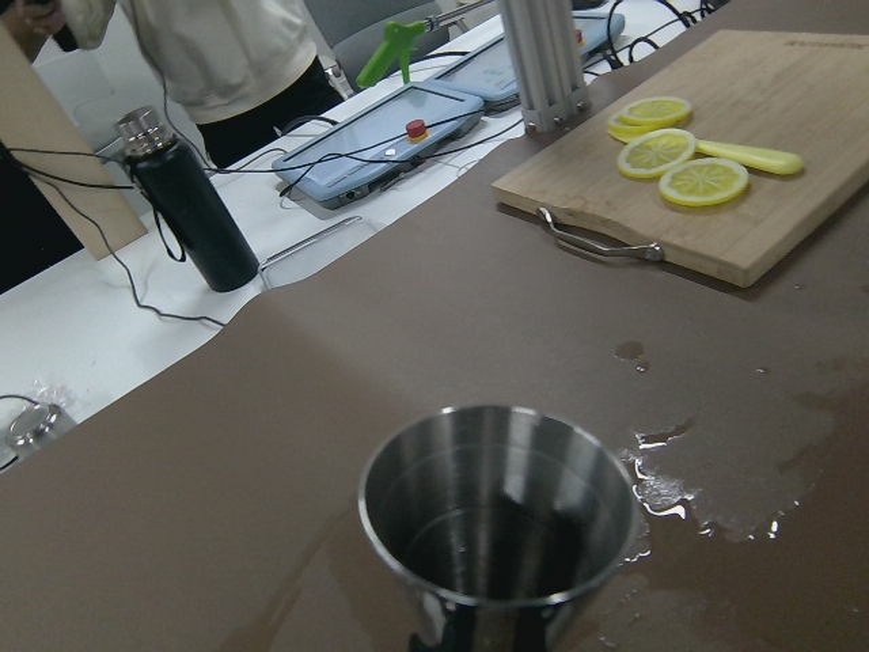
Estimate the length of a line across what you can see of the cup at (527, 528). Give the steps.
Physical span ≈ 6.4 cm
Opposite edges: (363, 528), (633, 528)
Apparent span = 633 - 363 = 270 px
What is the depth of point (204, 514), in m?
0.378
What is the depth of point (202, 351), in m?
0.514
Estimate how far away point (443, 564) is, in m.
0.189
